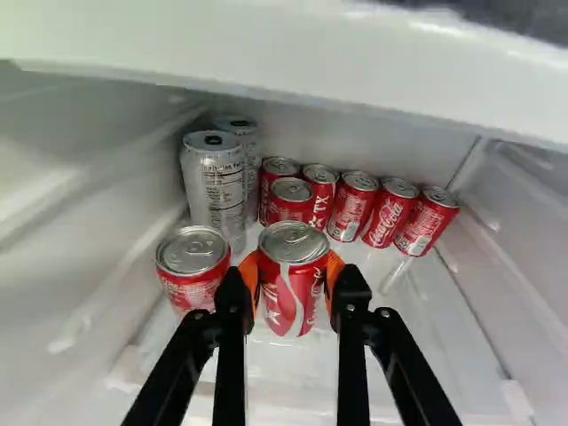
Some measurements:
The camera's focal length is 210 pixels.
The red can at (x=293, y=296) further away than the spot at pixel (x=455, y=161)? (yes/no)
no

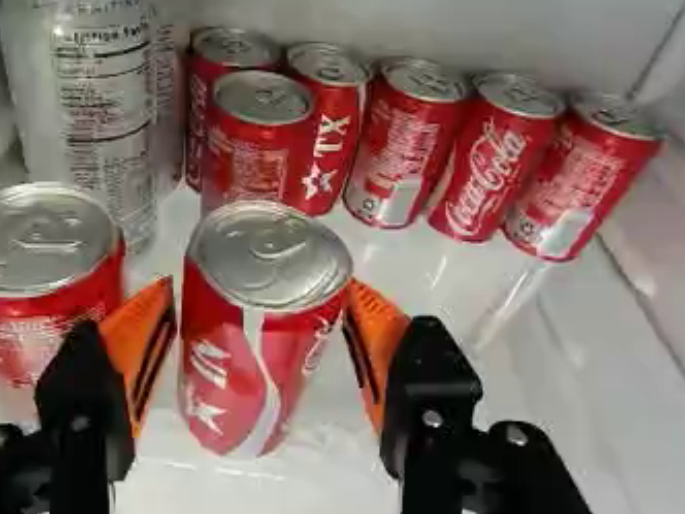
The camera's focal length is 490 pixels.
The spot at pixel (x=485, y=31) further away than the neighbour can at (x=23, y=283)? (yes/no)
yes

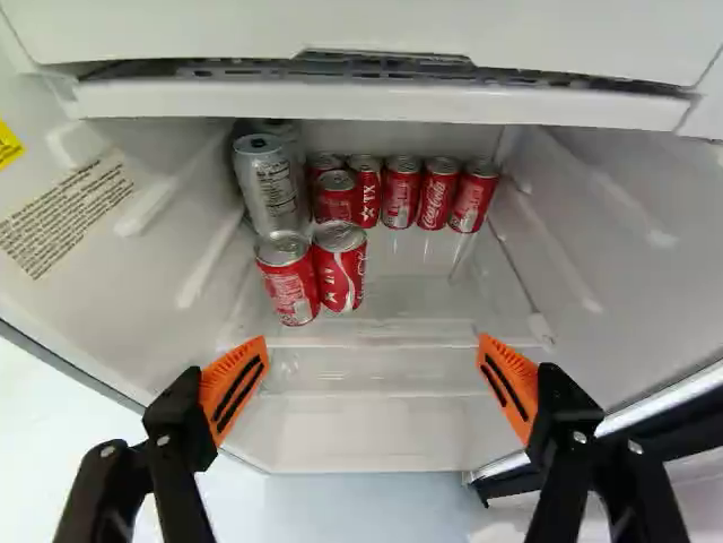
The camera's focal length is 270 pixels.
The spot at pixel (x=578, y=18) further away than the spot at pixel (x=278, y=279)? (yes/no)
no

